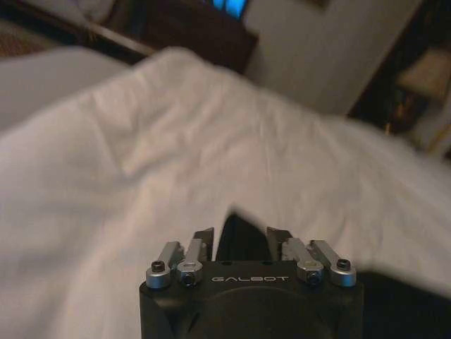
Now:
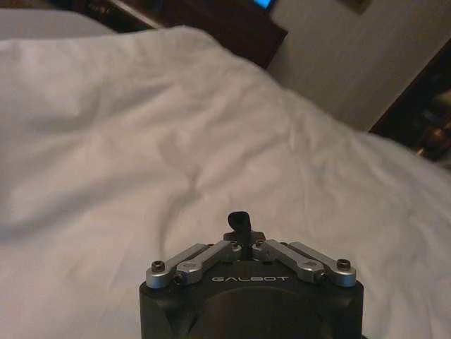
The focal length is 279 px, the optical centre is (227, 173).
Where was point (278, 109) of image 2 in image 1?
[252, 110]
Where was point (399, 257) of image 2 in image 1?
[334, 196]
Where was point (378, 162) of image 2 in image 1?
[336, 141]
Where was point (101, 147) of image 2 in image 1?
[148, 144]
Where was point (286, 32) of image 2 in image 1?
[258, 38]
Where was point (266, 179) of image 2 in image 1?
[242, 155]
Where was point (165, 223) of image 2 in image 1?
[189, 176]
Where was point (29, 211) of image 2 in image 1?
[131, 171]
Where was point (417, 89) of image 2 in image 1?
[383, 75]
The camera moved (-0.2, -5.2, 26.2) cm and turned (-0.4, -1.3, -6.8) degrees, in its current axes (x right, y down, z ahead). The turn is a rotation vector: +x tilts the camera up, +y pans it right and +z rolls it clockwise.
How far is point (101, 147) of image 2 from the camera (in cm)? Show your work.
In image 1: (148, 144)
Lens distortion: small
Corrected for the turn = (148, 144) rotated by (0.4, 1.3, 6.8) degrees = (159, 133)
Shift in x = 159 - 101 = 58 px
Pixels from centre = 159 - 227 = -68 px
Depth = (focal length * move right - pixels from centre * move ahead) / shift = (279 * (-0.2) - (-68) * 26.2) / 58 = (-55.8 - (-1781.6)) / 58 = 1725.8 / 58 = 29.8 cm
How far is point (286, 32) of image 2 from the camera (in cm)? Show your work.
In image 1: (258, 38)
Lens distortion: small
Corrected for the turn = (258, 38) rotated by (0.4, 1.3, 6.8) degrees = (281, 40)
Shift in y = 40 - 32 = 8 px, too small to triangulate
Estimated depth: about 258.3 cm
